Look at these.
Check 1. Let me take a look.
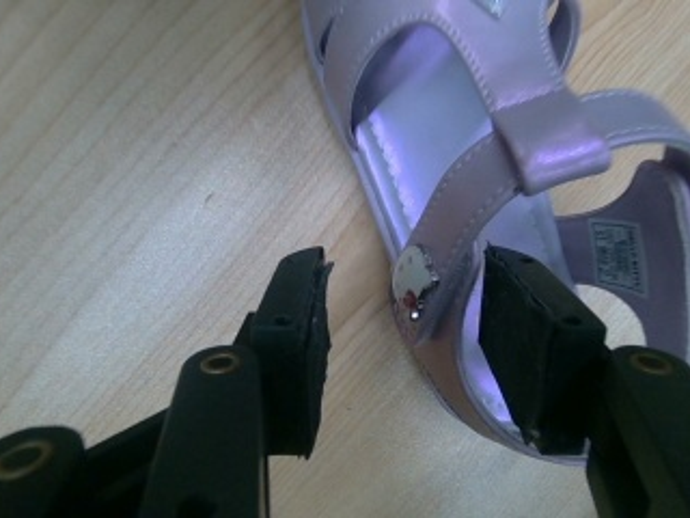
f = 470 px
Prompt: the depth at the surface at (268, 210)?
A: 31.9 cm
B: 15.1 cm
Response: B: 15.1 cm

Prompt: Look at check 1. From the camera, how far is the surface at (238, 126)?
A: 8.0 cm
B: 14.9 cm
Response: B: 14.9 cm

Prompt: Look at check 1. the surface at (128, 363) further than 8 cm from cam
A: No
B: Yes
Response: B: Yes

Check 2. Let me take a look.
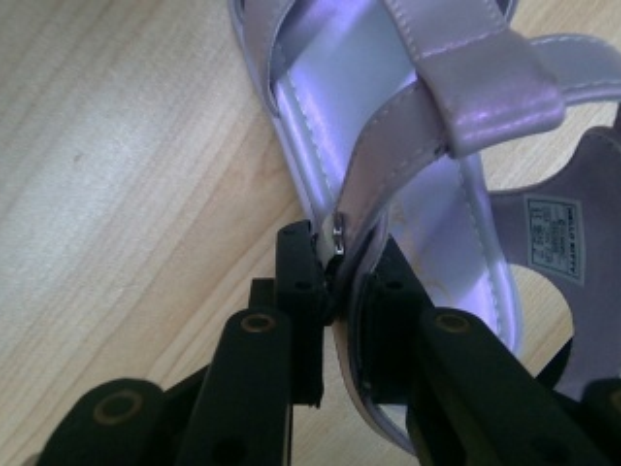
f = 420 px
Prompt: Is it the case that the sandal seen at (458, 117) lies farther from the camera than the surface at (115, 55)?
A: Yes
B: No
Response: B: No

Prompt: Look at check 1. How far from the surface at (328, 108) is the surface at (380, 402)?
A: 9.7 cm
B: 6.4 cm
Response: A: 9.7 cm

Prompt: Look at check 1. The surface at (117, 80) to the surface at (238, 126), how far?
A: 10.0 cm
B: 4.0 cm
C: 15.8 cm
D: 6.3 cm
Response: B: 4.0 cm

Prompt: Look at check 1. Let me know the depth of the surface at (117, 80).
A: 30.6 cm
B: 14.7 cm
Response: B: 14.7 cm

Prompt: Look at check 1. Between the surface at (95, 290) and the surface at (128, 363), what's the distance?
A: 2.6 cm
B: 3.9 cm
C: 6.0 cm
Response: A: 2.6 cm

